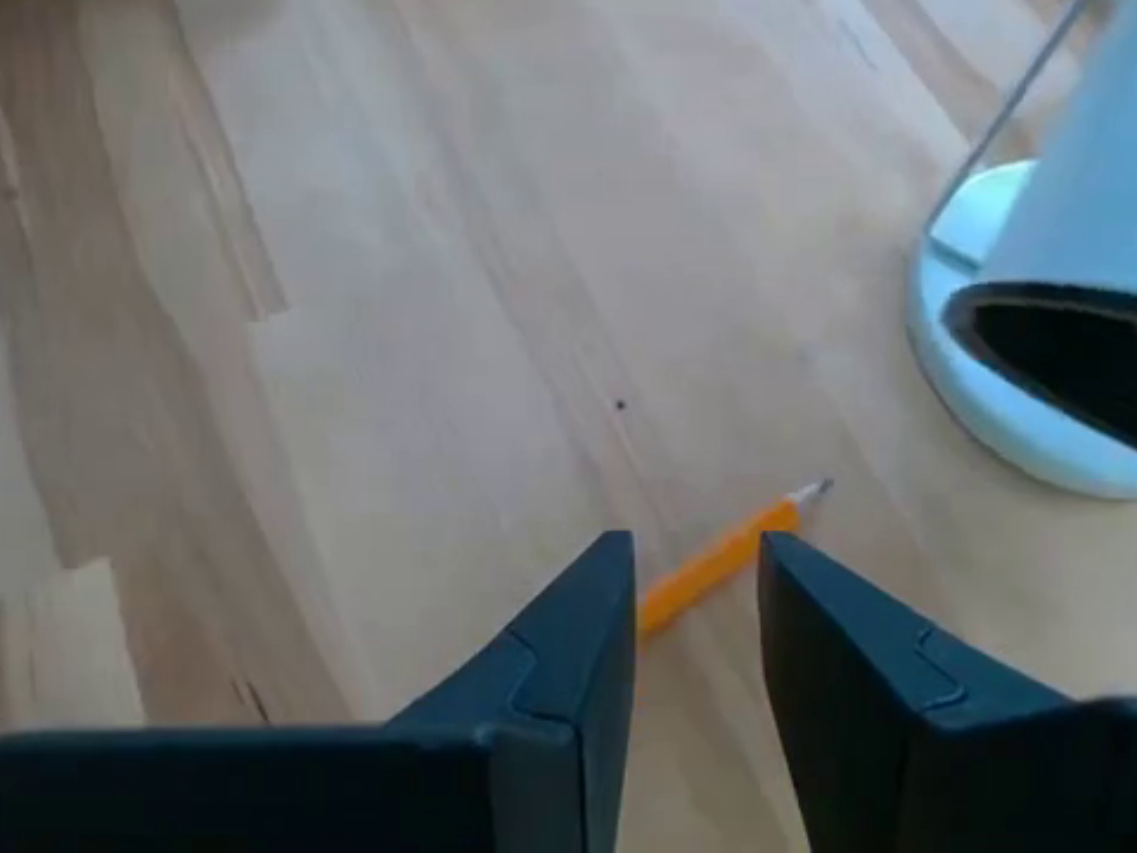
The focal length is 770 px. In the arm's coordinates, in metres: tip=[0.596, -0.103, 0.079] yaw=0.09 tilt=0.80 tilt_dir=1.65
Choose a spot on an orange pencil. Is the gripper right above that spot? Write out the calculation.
Orange pencil: pixel (726, 562)
Going straight down, the gripper lands at: (665, 647)
Offset right in the image ≈ 0.015 m
Offset up in the image ≈ 0.020 m
Image right, in the arm's axes = (cos(yaw), sin(yaw)) = (cos(0.09), sin(0.09)) = (0.996, 0.090)
Image up, in the arm's axes = (-sin(yaw), cos(yaw)) = (-0.090, 0.996)
Move = offset right × image right + offset up × image up = 0.015 × (0.996, 0.090) + 0.020 × (-0.090, 0.996) = (0.013, 0.021) m
New position = tip + move = (0.596, -0.103) + (0.013, 0.021) = (0.609, -0.082) m
Distance to move = √(0.013² + 0.021²) = 0.025 m
Lined up (within 0.02 m)? 0.025 ≥ 0.02, so no
